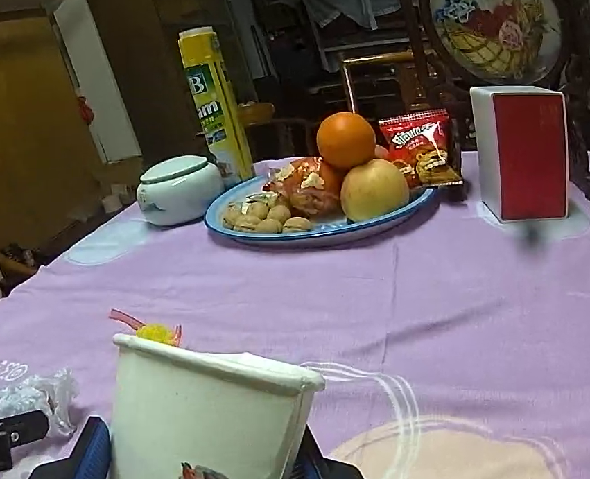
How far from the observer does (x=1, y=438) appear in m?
0.155

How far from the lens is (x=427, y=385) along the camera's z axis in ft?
0.820

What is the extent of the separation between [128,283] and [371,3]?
5031mm

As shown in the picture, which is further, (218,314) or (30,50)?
(30,50)

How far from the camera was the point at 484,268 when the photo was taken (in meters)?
0.368

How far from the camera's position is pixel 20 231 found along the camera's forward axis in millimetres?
1874

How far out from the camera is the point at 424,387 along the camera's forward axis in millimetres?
249

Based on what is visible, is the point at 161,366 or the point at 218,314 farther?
the point at 218,314

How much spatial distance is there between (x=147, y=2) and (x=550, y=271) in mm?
2414

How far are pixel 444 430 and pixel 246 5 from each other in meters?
5.415

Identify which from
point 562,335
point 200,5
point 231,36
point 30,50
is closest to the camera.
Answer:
point 562,335

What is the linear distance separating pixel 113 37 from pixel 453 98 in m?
2.308

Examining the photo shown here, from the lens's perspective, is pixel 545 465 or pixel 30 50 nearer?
pixel 545 465

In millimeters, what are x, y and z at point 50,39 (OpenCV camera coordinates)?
(-1390, -1323, 2140)

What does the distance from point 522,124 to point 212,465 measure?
1.486 feet

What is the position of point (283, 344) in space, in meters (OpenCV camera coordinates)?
(-0.008, 0.079, 0.318)

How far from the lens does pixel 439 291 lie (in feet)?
1.138

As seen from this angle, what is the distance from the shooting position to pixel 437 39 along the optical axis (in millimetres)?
502

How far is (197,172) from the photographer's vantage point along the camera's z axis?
0.633 meters

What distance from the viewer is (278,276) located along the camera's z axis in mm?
419

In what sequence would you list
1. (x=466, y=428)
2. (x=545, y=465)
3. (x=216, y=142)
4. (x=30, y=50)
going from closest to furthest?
(x=545, y=465) < (x=466, y=428) < (x=216, y=142) < (x=30, y=50)

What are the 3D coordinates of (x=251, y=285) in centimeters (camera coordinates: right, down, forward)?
(-4.2, 4.4, 41.3)

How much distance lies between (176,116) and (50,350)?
2196 mm
